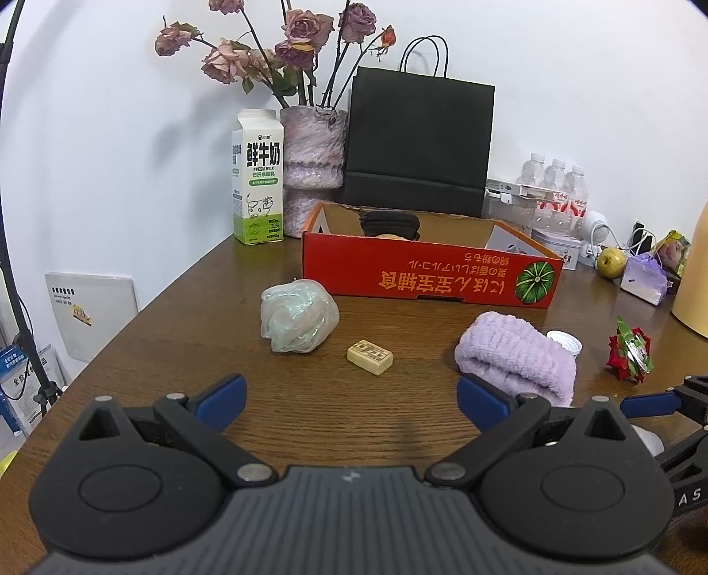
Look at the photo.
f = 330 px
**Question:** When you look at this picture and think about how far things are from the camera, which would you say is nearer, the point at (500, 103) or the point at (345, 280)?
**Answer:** point at (345, 280)

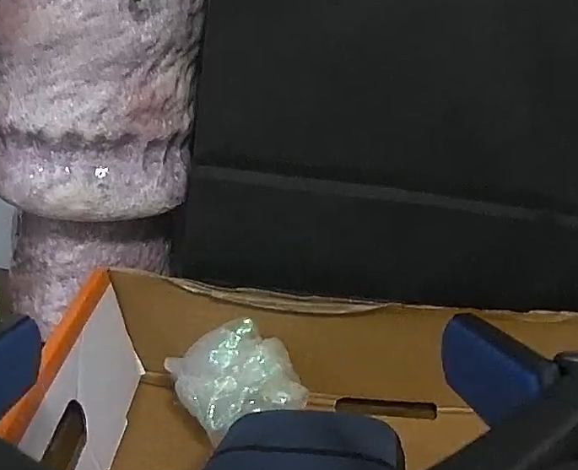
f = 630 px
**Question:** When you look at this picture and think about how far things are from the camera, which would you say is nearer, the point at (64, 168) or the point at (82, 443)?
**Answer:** point at (82, 443)

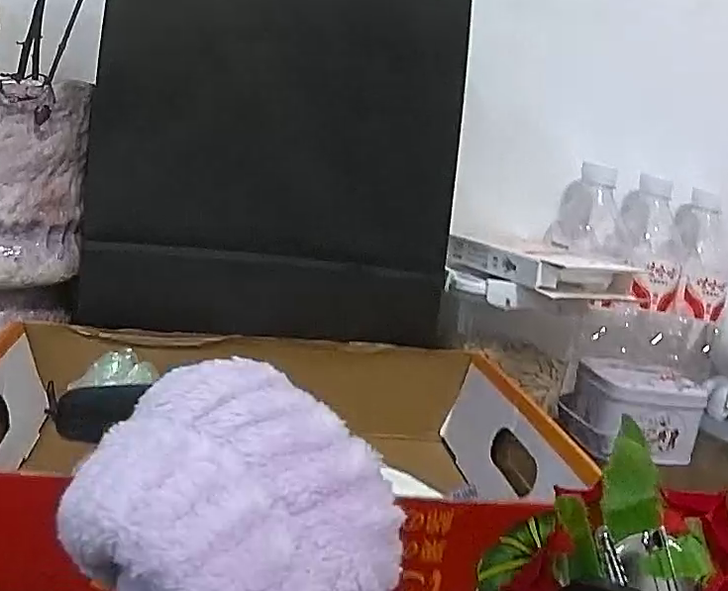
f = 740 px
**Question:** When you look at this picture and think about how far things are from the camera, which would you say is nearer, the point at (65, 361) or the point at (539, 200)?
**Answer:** point at (65, 361)

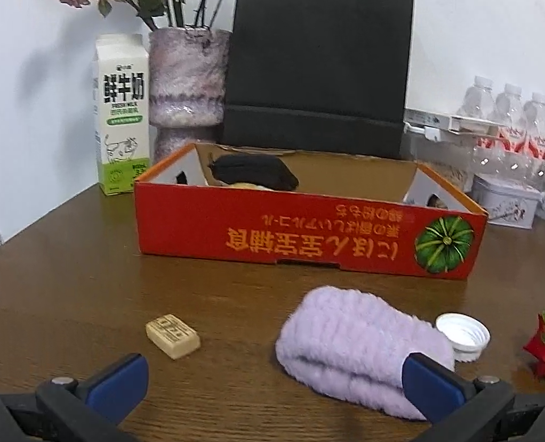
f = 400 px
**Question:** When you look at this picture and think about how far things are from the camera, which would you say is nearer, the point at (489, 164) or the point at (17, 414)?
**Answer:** point at (17, 414)

